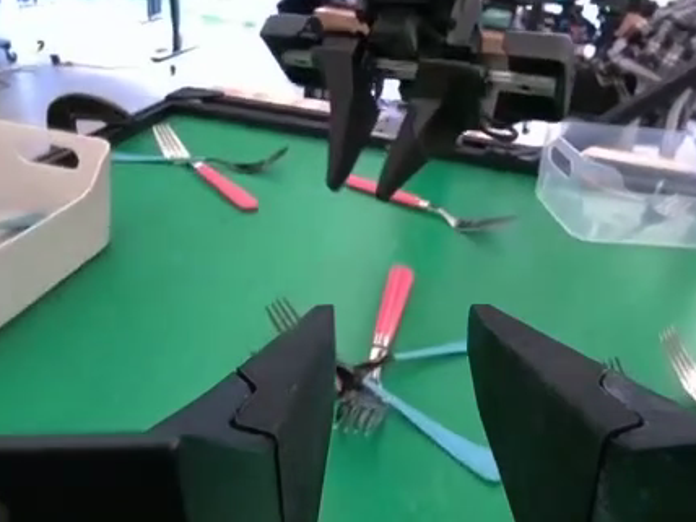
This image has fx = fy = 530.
Someone meant to say 'the right one' of the red handle at x=402, y=275 and the pink handle at x=231, y=191, as the camera sees them, but said 'the left one' by mistake. Which did they intend, the red handle at x=402, y=275 or the pink handle at x=231, y=191? The red handle
If the frame were rotated by one half-turn, where would the pink handle at x=231, y=191 sit relative to the red handle at x=402, y=275, left or right? Right
